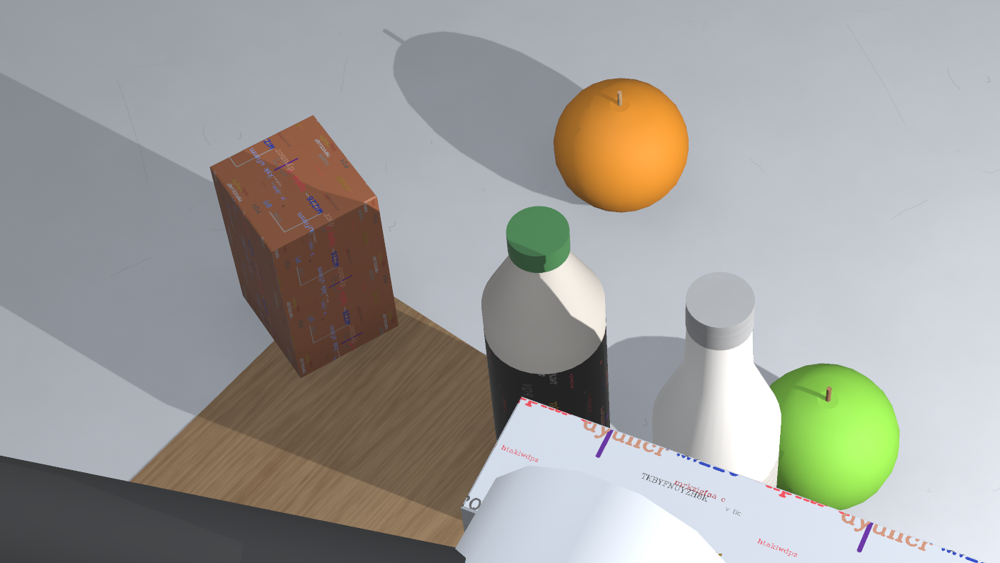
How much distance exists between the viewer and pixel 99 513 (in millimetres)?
700

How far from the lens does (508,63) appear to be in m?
1.373

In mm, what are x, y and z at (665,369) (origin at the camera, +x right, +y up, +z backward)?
(91, -48, -1232)

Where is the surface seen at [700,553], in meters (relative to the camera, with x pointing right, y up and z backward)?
(0.062, -0.084, -0.695)

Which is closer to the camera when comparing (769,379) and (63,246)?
(769,379)

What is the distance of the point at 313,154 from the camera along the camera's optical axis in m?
1.185

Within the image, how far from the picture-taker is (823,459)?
112.2 cm

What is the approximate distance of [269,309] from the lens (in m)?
1.227

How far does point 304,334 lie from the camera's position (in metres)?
1.215

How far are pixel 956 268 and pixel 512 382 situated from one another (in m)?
0.295

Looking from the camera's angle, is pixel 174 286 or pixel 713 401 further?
pixel 174 286

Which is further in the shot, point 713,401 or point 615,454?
point 713,401

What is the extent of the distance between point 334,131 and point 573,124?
167 mm

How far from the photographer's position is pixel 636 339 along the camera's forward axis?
1246mm

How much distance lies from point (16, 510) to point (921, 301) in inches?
26.53

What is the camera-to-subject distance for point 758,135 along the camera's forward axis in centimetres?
132.8

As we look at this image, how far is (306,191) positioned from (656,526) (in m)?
0.517
